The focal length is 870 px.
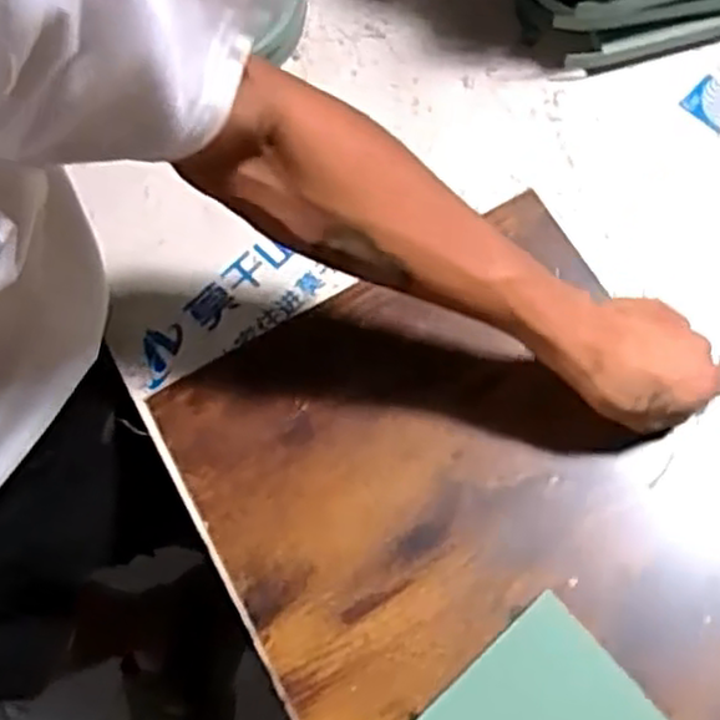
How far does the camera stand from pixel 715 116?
65.3 cm

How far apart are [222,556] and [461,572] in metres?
0.157

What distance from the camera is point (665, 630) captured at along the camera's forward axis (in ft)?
1.802

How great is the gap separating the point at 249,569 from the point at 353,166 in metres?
0.288

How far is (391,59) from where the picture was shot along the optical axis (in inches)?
27.49

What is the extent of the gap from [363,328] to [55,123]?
1.183 feet

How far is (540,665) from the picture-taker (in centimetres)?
54.8

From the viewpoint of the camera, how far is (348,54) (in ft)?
2.290

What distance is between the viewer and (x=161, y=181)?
68.3 cm

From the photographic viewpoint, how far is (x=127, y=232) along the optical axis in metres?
0.667

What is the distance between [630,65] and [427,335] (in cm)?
27.6

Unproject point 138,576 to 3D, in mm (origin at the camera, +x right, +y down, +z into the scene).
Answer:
(-304, 296, 1293)

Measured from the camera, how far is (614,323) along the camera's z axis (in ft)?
1.693

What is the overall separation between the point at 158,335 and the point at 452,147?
26.4 cm

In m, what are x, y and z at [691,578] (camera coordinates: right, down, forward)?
(0.215, 0.137, 0.558)

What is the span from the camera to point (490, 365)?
61.1 cm

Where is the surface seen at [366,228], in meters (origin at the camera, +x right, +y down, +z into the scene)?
(0.005, -0.070, 0.448)
